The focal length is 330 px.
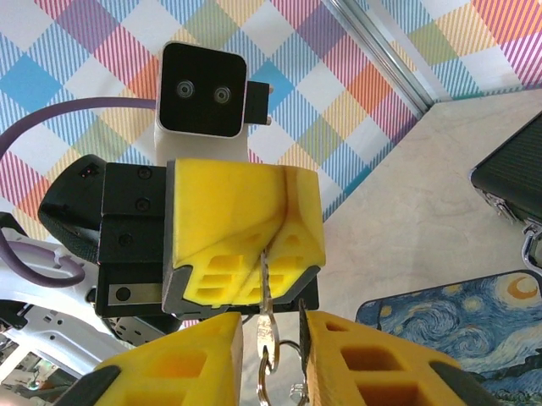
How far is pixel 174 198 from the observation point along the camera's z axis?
0.10 metres

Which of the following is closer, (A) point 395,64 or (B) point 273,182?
(B) point 273,182

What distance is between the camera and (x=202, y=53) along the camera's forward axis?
163mm

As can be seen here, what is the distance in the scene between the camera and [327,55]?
2.531 feet

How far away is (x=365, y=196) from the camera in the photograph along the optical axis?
69.9 centimetres

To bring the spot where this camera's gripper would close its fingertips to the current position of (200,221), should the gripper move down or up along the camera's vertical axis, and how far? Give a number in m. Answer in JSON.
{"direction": "up", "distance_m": 0.030}

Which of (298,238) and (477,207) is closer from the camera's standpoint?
(298,238)

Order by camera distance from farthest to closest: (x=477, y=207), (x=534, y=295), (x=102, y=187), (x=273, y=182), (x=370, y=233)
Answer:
(x=370, y=233) > (x=477, y=207) > (x=534, y=295) > (x=102, y=187) > (x=273, y=182)

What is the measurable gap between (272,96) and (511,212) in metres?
0.55

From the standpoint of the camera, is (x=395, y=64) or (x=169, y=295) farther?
(x=395, y=64)

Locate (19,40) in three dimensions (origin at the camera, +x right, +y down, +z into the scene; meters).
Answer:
(-0.485, -0.322, 0.648)

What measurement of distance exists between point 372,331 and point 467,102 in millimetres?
725

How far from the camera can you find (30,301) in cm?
31.9

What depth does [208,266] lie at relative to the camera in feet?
0.32

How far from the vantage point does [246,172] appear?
0.09m

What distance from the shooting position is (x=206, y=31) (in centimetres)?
71.2

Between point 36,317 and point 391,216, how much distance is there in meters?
0.54

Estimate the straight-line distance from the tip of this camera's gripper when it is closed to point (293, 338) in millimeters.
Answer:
493

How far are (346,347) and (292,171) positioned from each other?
0.147ft

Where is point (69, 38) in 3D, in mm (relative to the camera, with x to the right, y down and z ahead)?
(-397, -334, 663)

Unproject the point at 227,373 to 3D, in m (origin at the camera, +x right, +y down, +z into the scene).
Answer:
(-0.008, 0.033, 0.064)

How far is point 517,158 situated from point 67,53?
788 millimetres

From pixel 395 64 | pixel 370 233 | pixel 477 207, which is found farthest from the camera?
pixel 395 64

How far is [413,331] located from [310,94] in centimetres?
61.4

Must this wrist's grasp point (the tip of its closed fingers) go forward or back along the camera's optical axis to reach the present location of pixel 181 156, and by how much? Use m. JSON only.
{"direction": "forward", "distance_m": 0.086}

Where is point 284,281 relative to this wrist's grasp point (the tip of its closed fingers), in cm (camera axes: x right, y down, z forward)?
(0.5, -0.8, 2.6)

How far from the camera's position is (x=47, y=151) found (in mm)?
699
